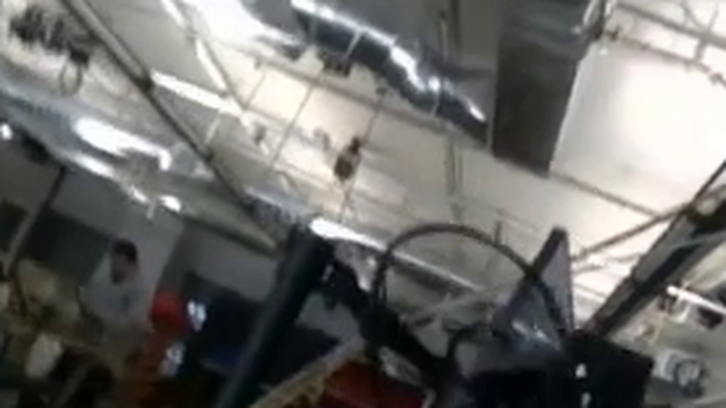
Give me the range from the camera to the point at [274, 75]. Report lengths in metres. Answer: about 4.447m
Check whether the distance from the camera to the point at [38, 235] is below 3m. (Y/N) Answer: N
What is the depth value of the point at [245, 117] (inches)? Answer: about 176.1in
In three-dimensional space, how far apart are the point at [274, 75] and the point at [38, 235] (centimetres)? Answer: about 150.5cm
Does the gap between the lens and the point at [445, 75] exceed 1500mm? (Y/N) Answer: Y
